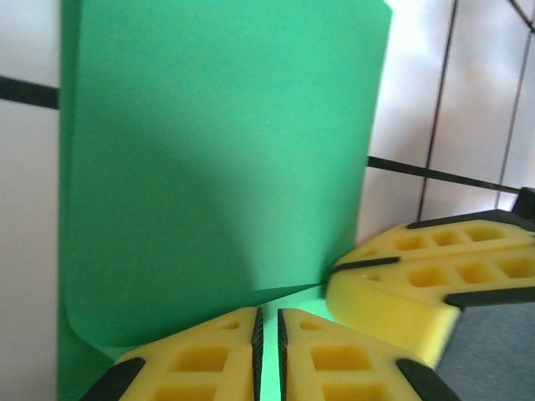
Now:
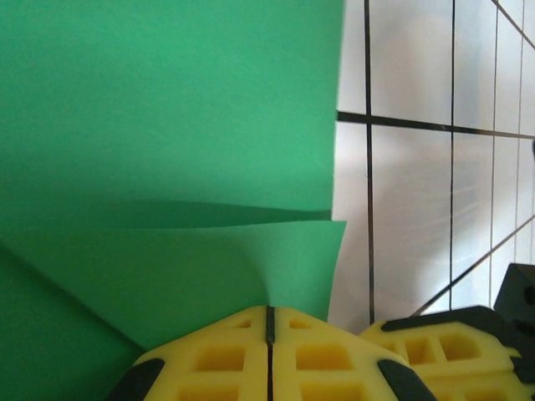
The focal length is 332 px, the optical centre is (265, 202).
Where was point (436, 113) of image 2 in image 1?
[487, 172]
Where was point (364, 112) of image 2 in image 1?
[423, 166]
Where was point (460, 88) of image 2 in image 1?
[514, 150]
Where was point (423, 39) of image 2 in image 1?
[487, 104]
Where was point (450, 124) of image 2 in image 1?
[499, 183]
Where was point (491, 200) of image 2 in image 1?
hidden
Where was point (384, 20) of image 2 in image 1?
[455, 86]
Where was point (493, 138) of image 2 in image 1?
out of view
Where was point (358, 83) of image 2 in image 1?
[423, 141]
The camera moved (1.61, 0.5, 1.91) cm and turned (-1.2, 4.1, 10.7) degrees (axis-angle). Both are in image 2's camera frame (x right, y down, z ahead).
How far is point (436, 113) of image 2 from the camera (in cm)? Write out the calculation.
Match in image 1: (487, 172)
Lens distortion: small
With the camera's turn undone = (487, 172) rotated by (1.2, -4.1, -10.7) degrees = (445, 129)
Parallax in y = 129 - 113 = 16 px
Pixels from centre = 129 - 202 = -73 px
Depth = (focal length * move down - pixels from centre * move ahead) / parallax = (332 * 0.5 - (-73) * 1.91) / 16 = (166 - (-139.43)) / 16 = 305.43 / 16 = 19.1 cm
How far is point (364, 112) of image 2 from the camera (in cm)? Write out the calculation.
Match in image 1: (423, 166)
Lens distortion: small
With the camera's turn undone = (423, 166) rotated by (1.2, -4.1, -10.7) degrees = (386, 134)
Parallax in x = 386 - 364 = 22 px
Pixels from centre = 386 - 265 = 121 px
Depth = (focal length * move right - pixels from centre * move ahead) / parallax = (332 * 1.61 - 121 * 1.91) / 22 = (534.52 - 231.11) / 22 = 303.41 / 22 = 13.8 cm
